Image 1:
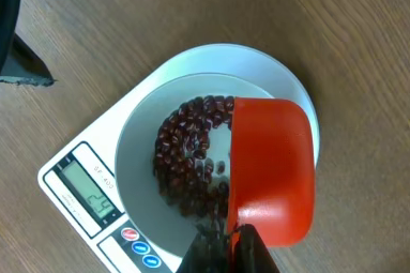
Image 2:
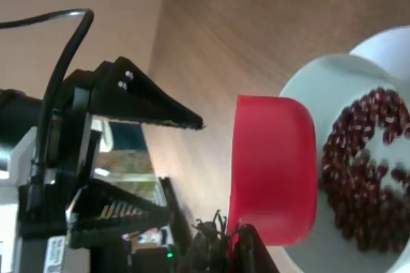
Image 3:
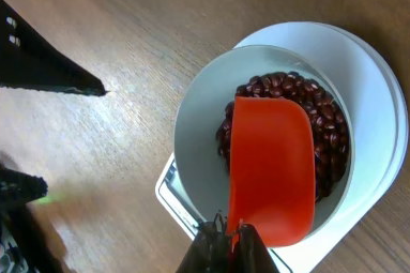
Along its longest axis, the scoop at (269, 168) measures 51 millimeters.
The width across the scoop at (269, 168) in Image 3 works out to 29 millimeters.
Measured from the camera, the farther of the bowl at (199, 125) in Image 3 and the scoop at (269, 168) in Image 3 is the bowl.
